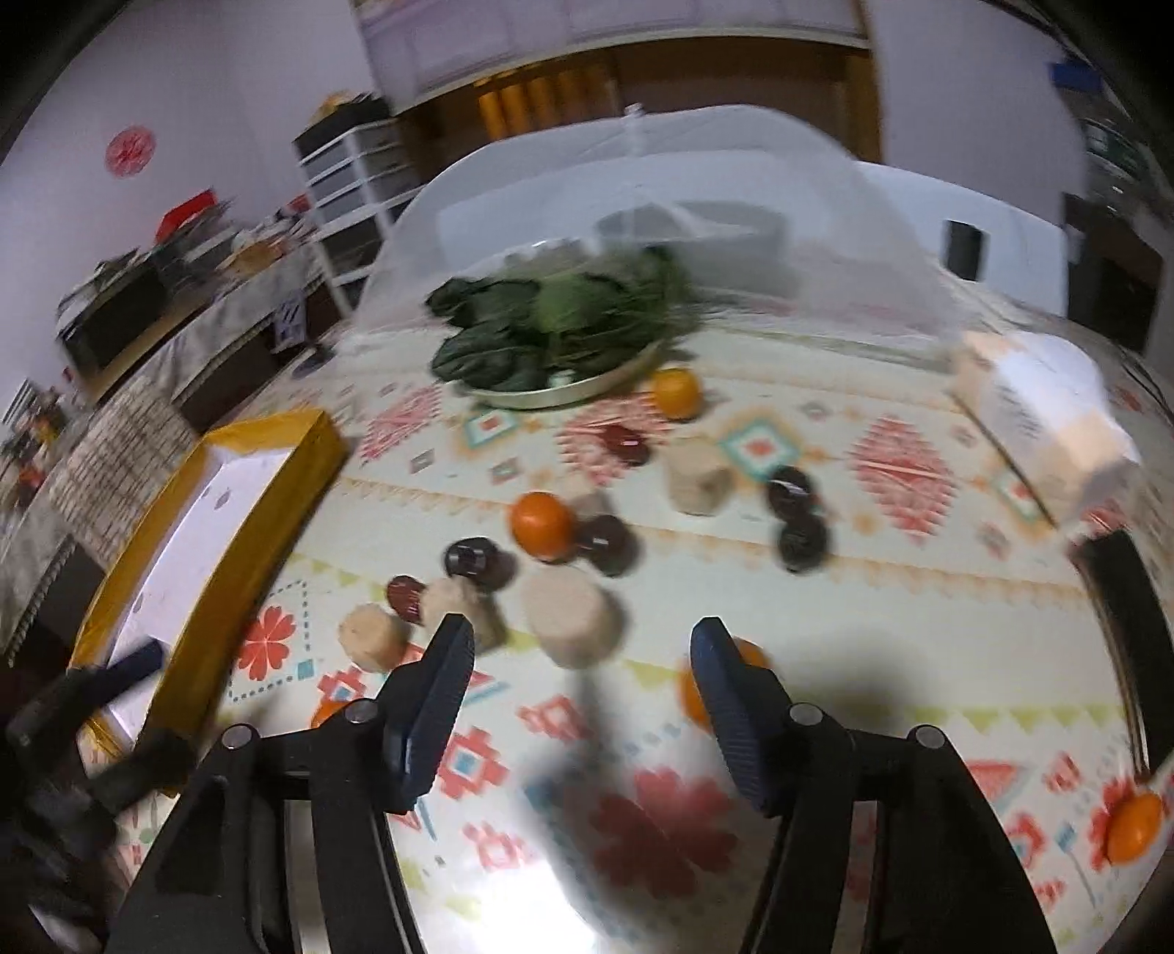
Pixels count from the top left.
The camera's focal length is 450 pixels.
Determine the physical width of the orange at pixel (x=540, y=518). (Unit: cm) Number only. 3.5
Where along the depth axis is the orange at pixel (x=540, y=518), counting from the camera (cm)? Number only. 20.6
